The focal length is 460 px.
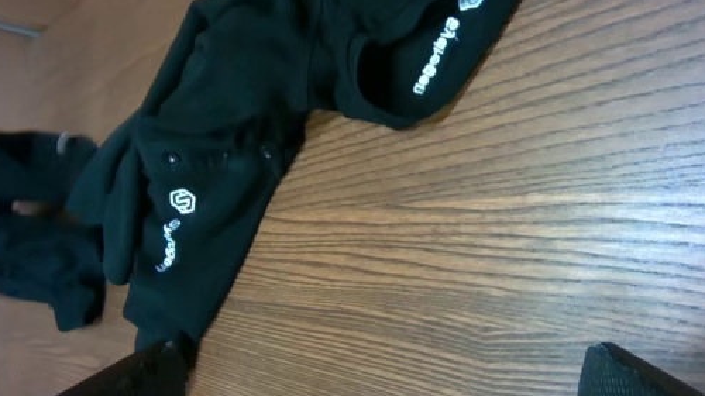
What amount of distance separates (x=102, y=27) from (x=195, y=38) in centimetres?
44.0

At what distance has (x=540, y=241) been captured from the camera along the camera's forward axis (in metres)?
0.24

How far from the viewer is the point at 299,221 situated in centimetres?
36.3

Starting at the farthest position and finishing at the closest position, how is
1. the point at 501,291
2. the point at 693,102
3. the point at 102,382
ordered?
the point at 501,291 → the point at 693,102 → the point at 102,382

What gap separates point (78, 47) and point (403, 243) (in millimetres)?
707

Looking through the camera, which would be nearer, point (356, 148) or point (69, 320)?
point (356, 148)

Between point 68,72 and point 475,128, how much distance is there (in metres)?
0.75

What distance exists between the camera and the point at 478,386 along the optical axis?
251mm

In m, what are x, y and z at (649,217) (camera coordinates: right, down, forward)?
(0.139, 0.009, 0.204)

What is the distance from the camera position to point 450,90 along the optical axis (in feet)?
0.92

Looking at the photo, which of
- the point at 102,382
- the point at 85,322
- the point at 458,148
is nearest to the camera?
the point at 102,382

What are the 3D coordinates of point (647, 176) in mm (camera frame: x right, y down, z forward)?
(140, -10, 207)

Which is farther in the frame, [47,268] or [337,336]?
[47,268]

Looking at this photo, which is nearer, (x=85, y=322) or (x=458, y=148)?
(x=458, y=148)

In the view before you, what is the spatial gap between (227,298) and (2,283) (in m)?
0.41

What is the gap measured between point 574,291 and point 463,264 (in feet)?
0.21

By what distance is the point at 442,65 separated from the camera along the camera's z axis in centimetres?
28.5

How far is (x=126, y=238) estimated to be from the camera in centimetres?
42.7

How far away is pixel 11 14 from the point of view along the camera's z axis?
821 millimetres

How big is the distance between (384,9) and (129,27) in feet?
1.55

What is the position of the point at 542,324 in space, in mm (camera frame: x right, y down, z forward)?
(99, 66, 232)

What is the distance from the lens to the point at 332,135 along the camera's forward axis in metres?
0.35

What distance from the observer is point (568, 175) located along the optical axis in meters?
0.23
